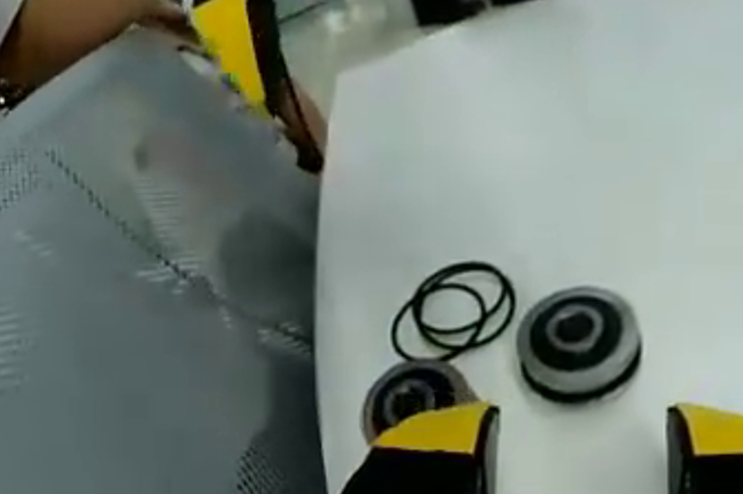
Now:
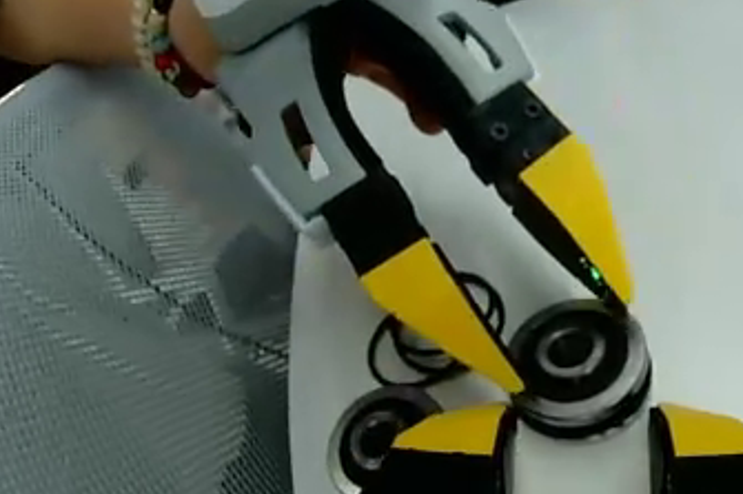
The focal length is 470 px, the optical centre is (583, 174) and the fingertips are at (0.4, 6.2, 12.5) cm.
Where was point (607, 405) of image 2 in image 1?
[607, 375]
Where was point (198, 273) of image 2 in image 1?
[204, 256]
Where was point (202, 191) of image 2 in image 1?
[208, 176]
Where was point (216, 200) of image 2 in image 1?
[222, 184]
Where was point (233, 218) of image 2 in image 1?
[240, 201]
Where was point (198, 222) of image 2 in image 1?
[202, 206]
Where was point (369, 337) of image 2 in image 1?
[393, 315]
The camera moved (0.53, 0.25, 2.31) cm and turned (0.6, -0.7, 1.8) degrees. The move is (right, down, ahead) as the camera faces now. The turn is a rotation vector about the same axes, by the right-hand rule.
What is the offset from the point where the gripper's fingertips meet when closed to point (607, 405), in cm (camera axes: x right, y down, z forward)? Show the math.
Same point in image 1: (607, 375)
Lens distortion: too large to triangulate
Estimated depth ≈ 11.0 cm
Right of the camera ≈ 0.6 cm
Down from the camera ≈ 5.9 cm
Offset = (right, down, depth) - fingertips = (0.6, 5.9, 11.0) - (0.4, 6.2, 12.5) = (0.2, -0.3, -1.5) cm
Would the fingertips close on that exact spot? yes
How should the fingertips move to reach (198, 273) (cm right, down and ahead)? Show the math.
Same point in image 1: (204, 256)
Lens distortion: too large to triangulate
Estimated depth ≈ 18.2 cm
Right of the camera ≈ -20.3 cm
Down from the camera ≈ 5.2 cm
Offset = (right, down, depth) - fingertips = (-20.3, 5.2, 18.2) - (0.4, 6.2, 12.5) = (-20.7, -1.0, 5.7) cm
Would the fingertips close on that exact spot? no
